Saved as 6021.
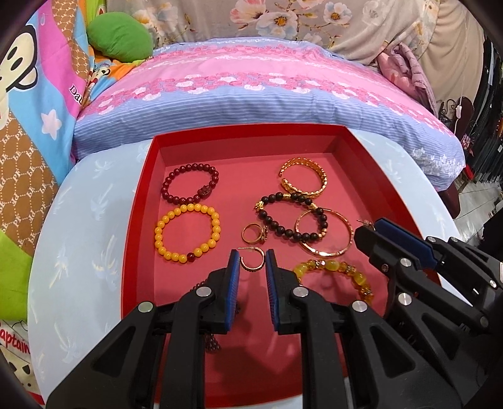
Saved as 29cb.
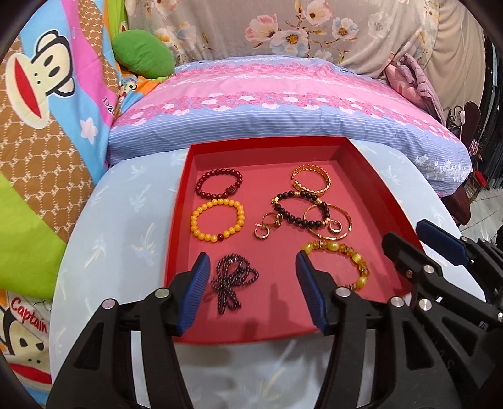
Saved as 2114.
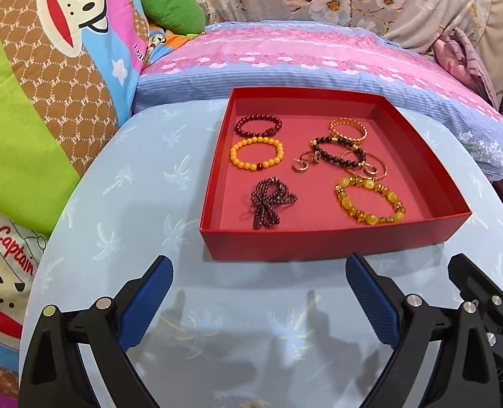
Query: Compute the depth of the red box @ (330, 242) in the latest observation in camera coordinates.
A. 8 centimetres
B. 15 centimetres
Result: B
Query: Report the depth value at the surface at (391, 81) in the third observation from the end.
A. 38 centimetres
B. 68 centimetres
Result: B
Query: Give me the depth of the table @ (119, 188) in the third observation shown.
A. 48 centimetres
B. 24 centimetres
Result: B
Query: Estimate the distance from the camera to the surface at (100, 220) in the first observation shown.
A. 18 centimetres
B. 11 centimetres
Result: A
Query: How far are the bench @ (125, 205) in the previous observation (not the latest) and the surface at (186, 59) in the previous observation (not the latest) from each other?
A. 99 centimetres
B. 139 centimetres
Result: A
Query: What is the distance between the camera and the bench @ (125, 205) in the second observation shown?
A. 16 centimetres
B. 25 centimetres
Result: B
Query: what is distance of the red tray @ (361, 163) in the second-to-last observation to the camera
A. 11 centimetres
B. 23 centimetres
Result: B
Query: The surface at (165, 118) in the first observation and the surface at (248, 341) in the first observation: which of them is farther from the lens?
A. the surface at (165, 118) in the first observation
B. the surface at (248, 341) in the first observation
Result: A
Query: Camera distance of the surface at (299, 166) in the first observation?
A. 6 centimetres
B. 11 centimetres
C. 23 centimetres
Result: C
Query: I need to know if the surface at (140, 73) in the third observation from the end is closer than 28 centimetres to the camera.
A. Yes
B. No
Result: B
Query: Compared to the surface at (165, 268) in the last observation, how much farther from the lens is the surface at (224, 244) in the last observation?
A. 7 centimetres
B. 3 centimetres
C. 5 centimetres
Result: C
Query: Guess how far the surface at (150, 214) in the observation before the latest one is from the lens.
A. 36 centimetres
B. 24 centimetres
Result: B
